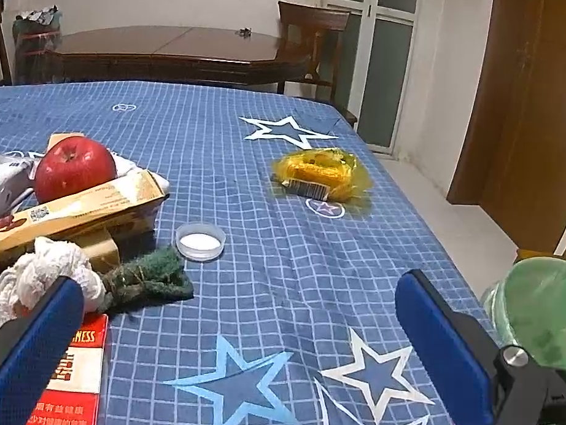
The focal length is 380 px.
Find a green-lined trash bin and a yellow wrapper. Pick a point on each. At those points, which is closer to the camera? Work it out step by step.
Green-lined trash bin: at (552, 308), depth ~ 31.5 cm
Yellow wrapper: at (334, 169), depth ~ 40.5 cm
Comparison: 31.5 < 40.5
Answer: green-lined trash bin
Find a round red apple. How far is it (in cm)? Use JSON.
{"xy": [78, 164], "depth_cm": 31.0}
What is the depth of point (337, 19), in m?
1.990
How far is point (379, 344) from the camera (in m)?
0.235
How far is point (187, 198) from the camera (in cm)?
39.0
